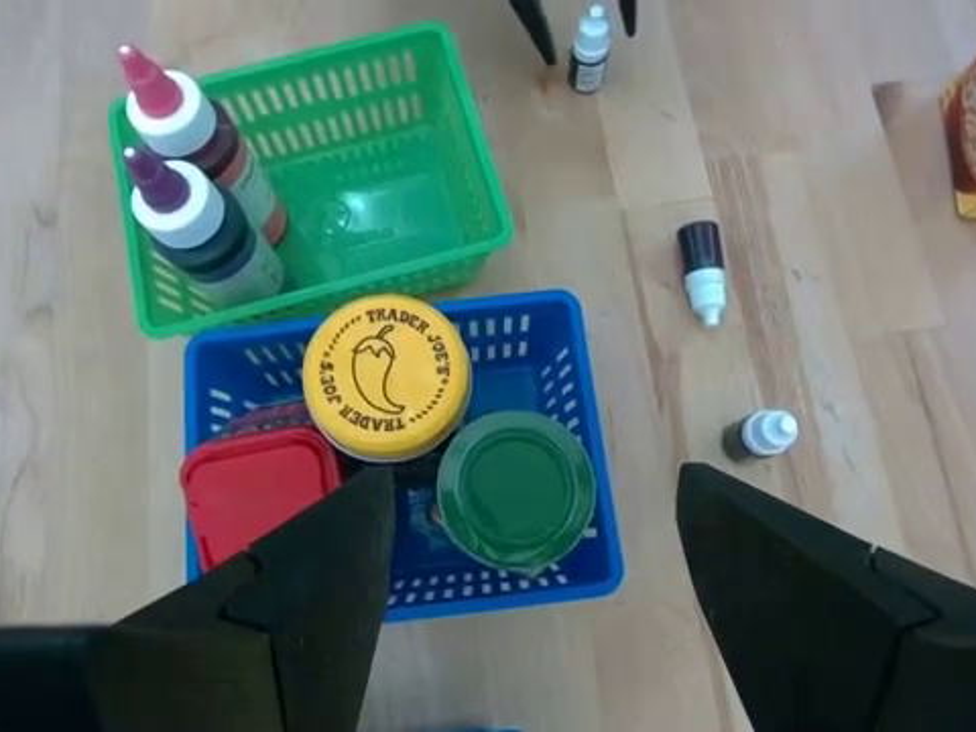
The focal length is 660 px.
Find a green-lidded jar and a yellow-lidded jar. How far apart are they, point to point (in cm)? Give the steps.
Green-lidded jar: at (515, 489), depth ≈ 18.2 cm
Yellow-lidded jar: at (391, 377), depth ≈ 19.1 cm
Gap in the image plane ≈ 4.7 cm
Depth gap = 19.1 - 18.2 = 0.9 cm
Total distance = √(gap in the image plane² + depth gap²) = √(4.7² + 0.9²) = 4.8 cm
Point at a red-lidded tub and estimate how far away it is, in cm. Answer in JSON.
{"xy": [259, 499], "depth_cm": 19.6}
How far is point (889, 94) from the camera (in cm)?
33.5
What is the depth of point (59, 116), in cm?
34.2
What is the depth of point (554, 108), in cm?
33.7
